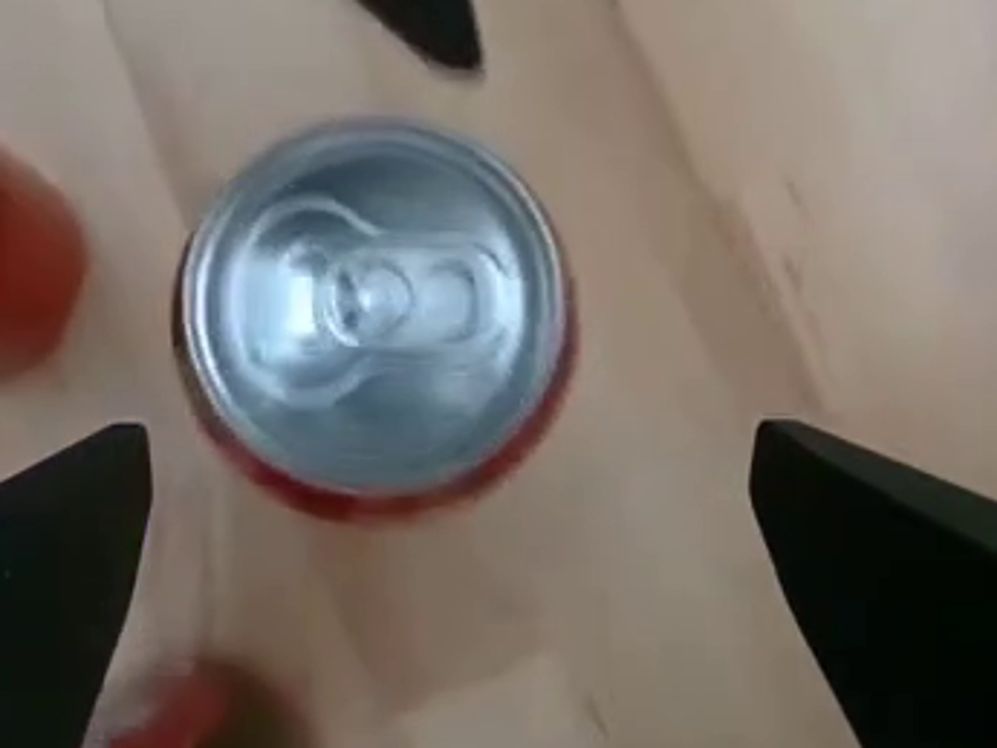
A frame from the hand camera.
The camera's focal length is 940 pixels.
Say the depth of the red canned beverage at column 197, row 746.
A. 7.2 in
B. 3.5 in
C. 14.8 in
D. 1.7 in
A
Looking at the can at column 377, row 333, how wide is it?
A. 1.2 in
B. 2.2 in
B
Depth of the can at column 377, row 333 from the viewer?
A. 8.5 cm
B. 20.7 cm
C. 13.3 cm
C
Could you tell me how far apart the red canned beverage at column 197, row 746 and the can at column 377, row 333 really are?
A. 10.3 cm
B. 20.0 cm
A
